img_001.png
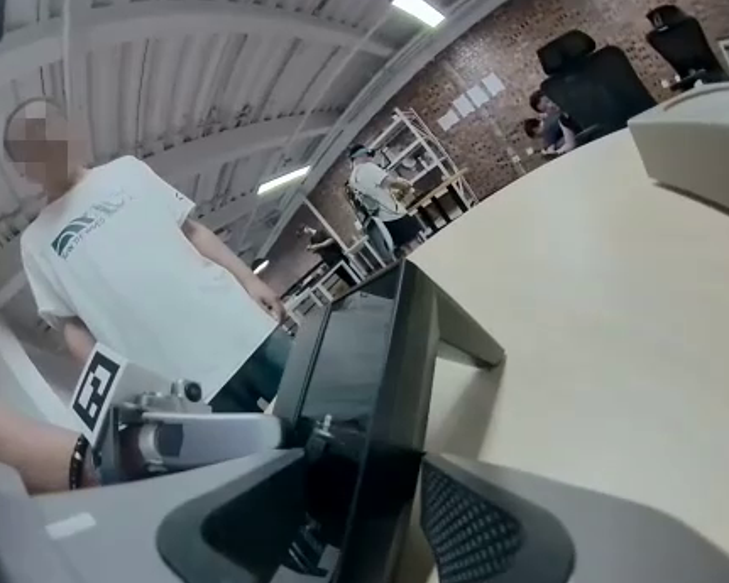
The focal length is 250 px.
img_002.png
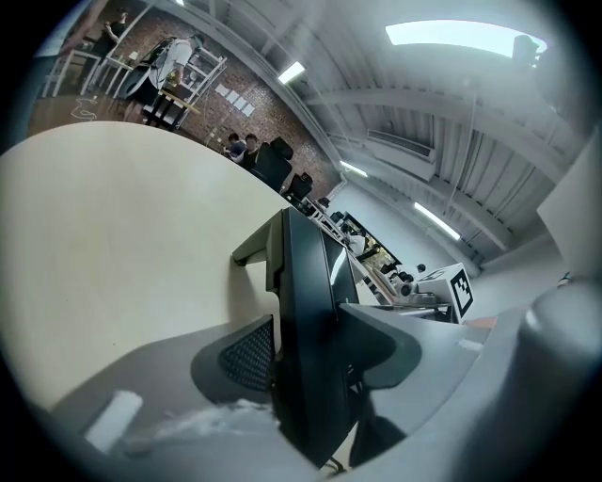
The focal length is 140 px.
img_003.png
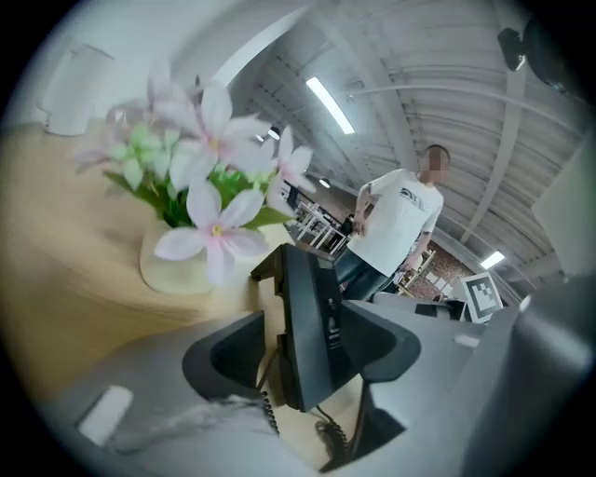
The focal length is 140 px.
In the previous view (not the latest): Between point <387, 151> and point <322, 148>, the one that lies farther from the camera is point <322, 148>.
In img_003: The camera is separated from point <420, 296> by 3.08 m.
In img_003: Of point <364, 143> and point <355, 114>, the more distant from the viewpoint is point <364, 143>.
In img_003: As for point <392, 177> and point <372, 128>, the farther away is point <372, 128>.
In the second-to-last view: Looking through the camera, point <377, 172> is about 4.02 m away.
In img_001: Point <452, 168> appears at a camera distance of 3.94 m.
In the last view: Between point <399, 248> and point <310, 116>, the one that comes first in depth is point <399, 248>.
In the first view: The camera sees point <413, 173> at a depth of 3.97 m.
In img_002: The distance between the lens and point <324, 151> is 4.70 m.
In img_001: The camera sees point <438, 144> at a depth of 3.85 m.
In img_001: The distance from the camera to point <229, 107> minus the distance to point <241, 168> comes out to -1.35 m.
